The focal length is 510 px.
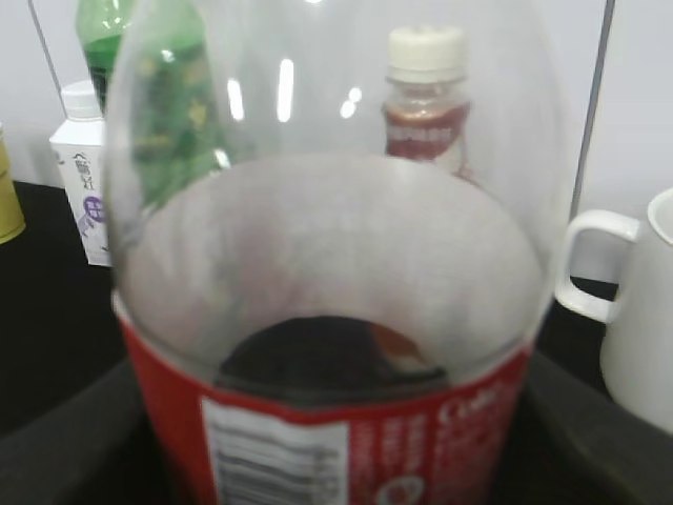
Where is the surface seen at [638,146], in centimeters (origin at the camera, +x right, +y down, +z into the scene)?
(17.5, -5.0, 30.3)

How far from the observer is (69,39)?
0.42 m

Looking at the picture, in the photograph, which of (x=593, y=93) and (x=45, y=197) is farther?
(x=45, y=197)

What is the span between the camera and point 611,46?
291 millimetres

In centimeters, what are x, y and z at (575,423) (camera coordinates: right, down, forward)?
(3.2, 2.6, 7.0)

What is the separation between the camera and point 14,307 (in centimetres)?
34.8

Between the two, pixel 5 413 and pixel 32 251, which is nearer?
pixel 5 413

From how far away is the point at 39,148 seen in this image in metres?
0.50

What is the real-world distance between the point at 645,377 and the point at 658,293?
0.134 feet

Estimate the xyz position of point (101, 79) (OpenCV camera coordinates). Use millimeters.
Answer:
(-132, -85, 289)

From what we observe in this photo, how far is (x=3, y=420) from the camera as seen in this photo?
10.39 inches

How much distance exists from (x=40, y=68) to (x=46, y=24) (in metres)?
0.04

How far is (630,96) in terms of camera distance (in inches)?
11.57

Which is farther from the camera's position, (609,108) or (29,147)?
(29,147)

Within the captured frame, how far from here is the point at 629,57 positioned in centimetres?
28.8

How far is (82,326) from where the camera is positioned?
325 mm

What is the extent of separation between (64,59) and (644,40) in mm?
420

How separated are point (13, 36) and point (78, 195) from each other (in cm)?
18.0

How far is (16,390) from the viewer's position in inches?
11.09

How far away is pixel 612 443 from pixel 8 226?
1.578ft

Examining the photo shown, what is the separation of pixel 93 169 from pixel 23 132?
0.20 meters
